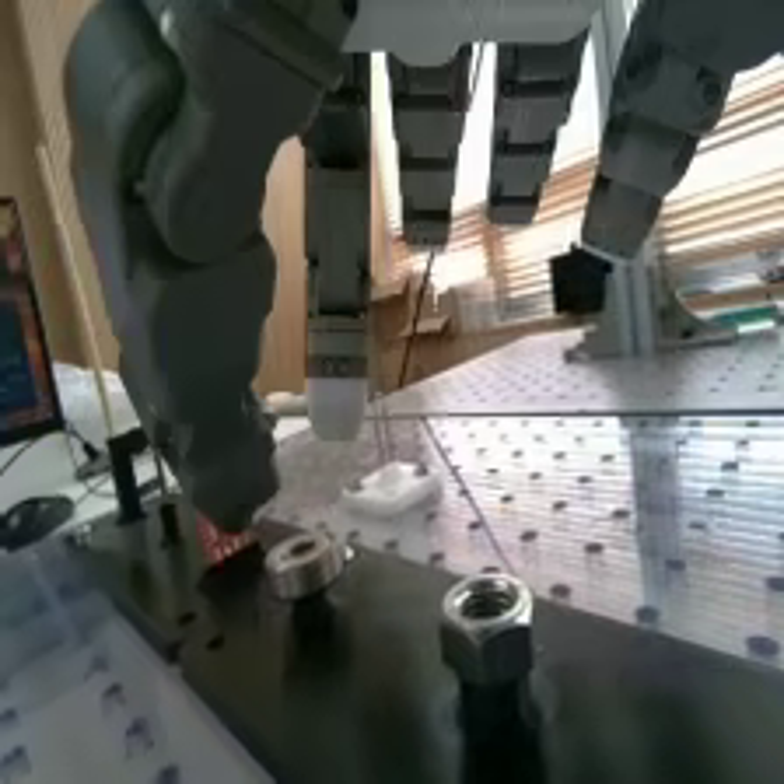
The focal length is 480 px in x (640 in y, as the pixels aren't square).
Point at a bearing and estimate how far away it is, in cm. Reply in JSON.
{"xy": [302, 565], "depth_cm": 14.0}
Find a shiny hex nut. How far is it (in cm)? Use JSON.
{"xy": [488, 624], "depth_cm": 9.2}
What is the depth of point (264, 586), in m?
0.17
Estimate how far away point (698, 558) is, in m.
0.14
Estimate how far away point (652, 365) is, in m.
0.39
